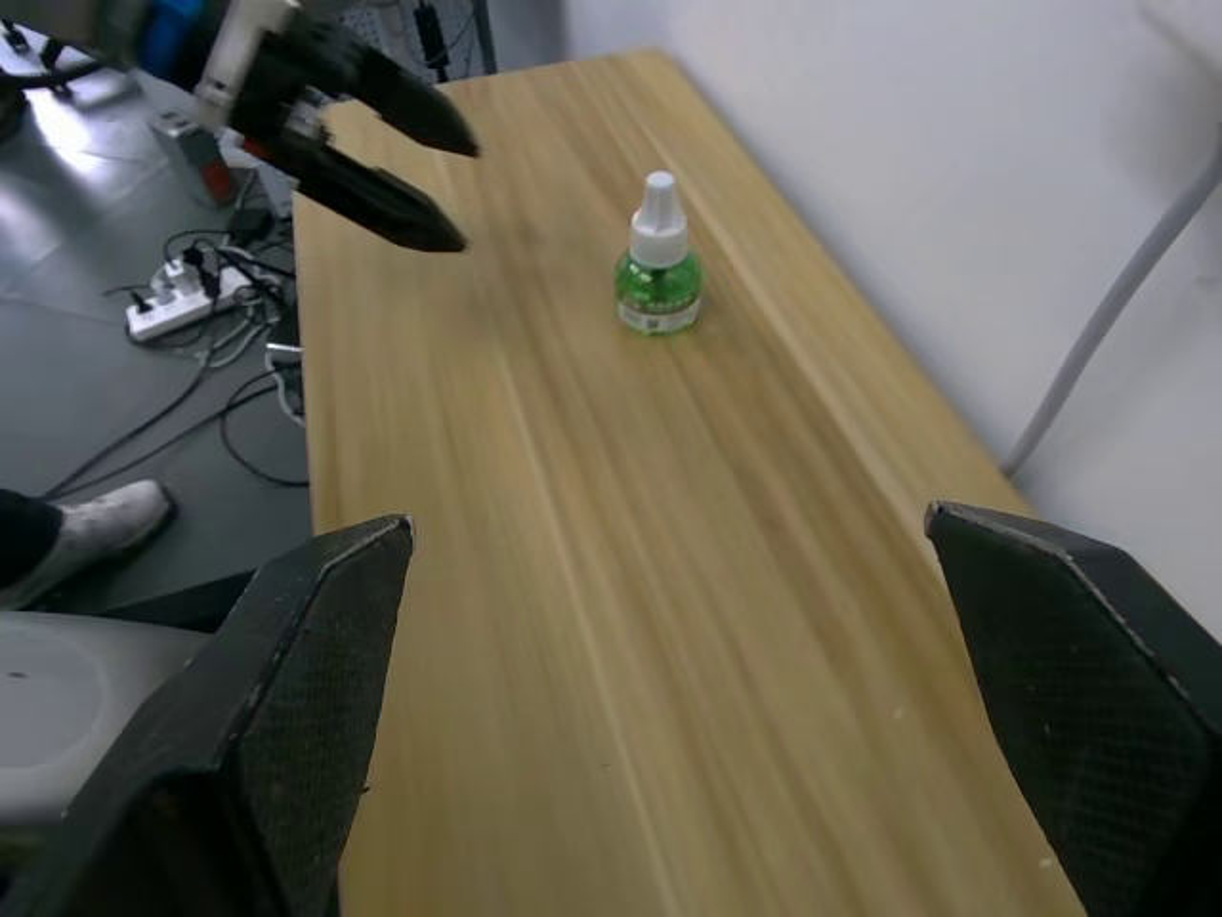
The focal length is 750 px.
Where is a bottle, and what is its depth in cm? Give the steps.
Pixel: (659, 277)
Edge pixels: (658, 172), (658, 333)
Apparent size = 333 - 172 = 161 px
True size ≈ 7.7 cm
Depth = focal length * true size / apparent size = 750 * 7.7 / 161 = 35.9 cm
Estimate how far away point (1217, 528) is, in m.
0.26
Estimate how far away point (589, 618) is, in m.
0.28
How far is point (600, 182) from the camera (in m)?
0.47
